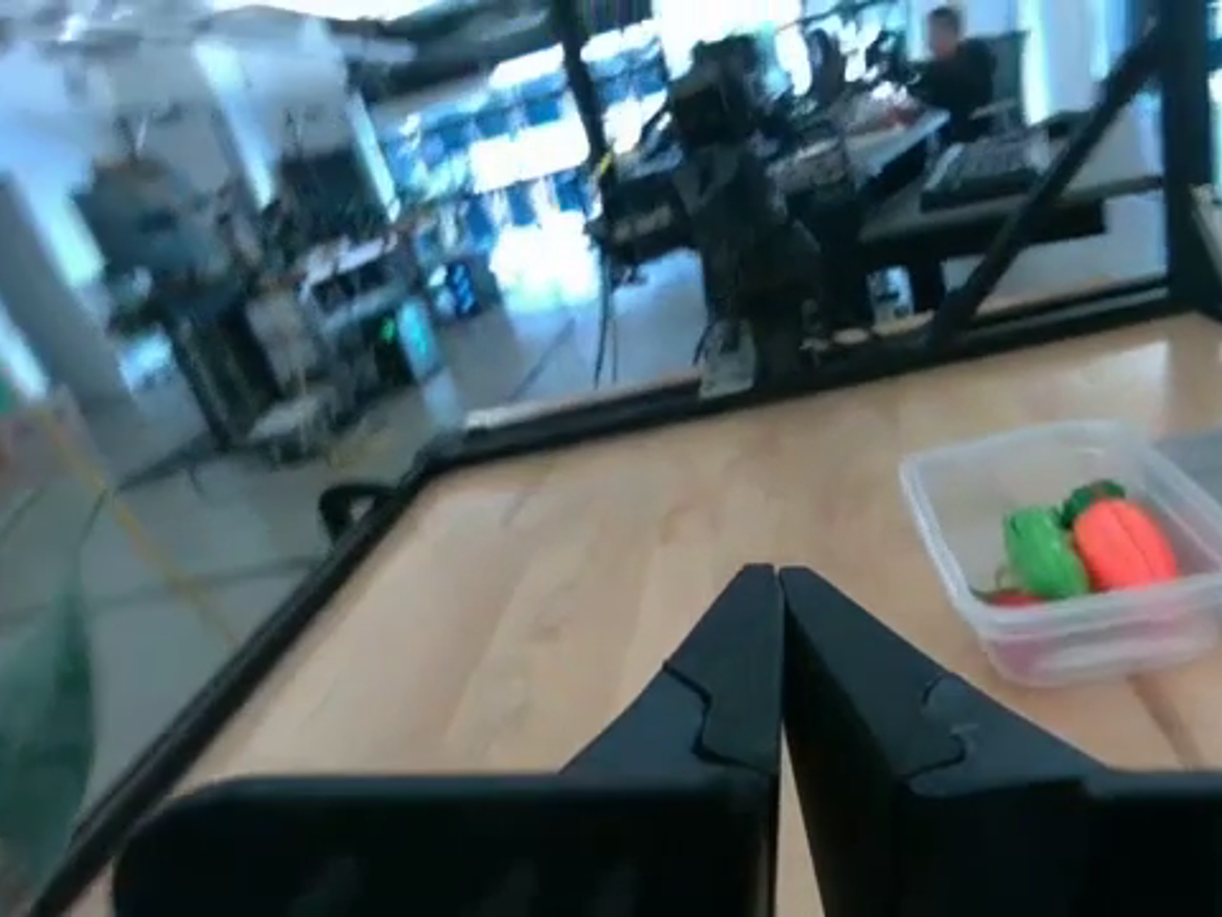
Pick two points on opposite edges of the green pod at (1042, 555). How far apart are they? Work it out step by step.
Physical size: about 3.1 cm
Edges: (1010, 569), (1071, 543)
Size in the image = sqrt((1071 - 1010)^2 + (569 - 543)^2) = 66 px
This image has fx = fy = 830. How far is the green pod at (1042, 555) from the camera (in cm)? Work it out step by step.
Depth = focal length * physical size / size in the image = 830 * 3.1 / 66 = 39.0 cm
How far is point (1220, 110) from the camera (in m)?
0.648
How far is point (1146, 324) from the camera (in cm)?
72.0
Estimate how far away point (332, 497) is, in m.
0.735
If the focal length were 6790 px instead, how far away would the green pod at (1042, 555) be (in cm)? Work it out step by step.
Depth = focal length * physical size / size in the image = 6790 * 3.1 / 66 = 318.9 cm
